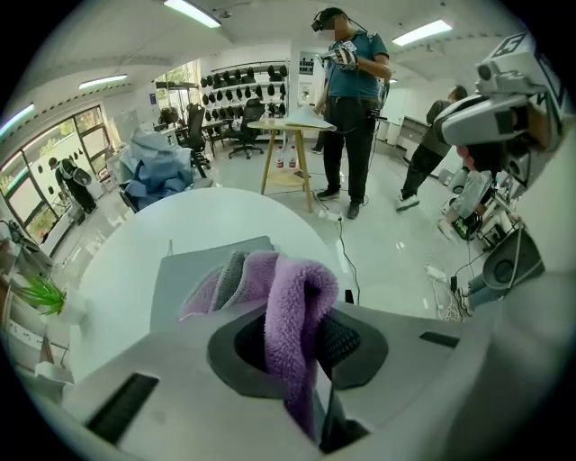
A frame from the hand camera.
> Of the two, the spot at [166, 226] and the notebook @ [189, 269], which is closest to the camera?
It looks like the notebook @ [189, 269] is nearer.
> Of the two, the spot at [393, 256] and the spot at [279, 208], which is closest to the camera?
It looks like the spot at [279, 208] is nearer.
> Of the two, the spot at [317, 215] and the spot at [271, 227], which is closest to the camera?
It looks like the spot at [271, 227] is nearer.
